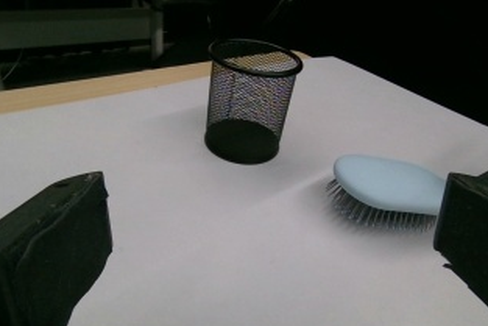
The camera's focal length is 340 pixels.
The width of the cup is eight centimetres.
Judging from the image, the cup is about thirteen centimetres long.
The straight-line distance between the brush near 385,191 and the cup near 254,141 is thirteen centimetres.
